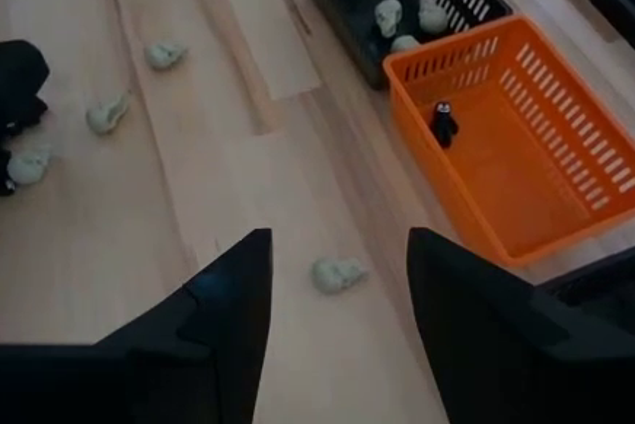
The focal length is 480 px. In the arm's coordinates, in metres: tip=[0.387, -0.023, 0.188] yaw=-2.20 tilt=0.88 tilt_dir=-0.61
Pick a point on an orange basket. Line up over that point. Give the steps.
Orange basket: at (542, 177)
Going straight down, the gripper lands at: (317, 366)
Gap right in the image ~ 0.161 m
Gap up in the image ~ 0.122 m
Image right, in the arm's axes = (cos(yaw), sin(yaw)) = (cos(-2.20), sin(-2.20)) = (-0.589, -0.808)
Image up, in the arm's axes = (-sin(yaw), cos(yaw)) = (0.808, -0.589)
Move = gap right * image right + gap up * image up = 0.161 * (-0.589, -0.808) + 0.122 * (0.808, -0.589) = (0.004, -0.202) m
New position = tip + move = (0.387, -0.023) + (0.004, -0.202) = (0.391, -0.225) m
Distance to move = sqrt(0.004**2 + (-0.202)**2) = 0.202 m
Lined up already (within 0.02 m)? 0.202 >= 0.02, so no
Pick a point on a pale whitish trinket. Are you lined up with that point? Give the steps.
Pale whitish trinket: at (338, 274)
Going straight down, the gripper lands at: (317, 366)
Gap right in the image ~ 0.014 m
Gap up in the image ~ 0.051 m
Image right, in the arm's axes = (cos(yaw), sin(yaw)) = (cos(-2.20), sin(-2.20)) = (-0.589, -0.808)
Image up, in the arm's axes = (-sin(yaw), cos(yaw)) = (0.808, -0.589)
Move = gap right * image right + gap up * image up = 0.014 * (-0.589, -0.808) + 0.051 * (0.808, -0.589) = (0.033, -0.041) m
New position = tip + move = (0.387, -0.023) + (0.033, -0.041) = (0.420, -0.064) m
Distance to move = sqrt(0.033**2 + (-0.041)**2) = 0.053 m
Lined up (within 0.02 m)? 0.053 >= 0.02, so no
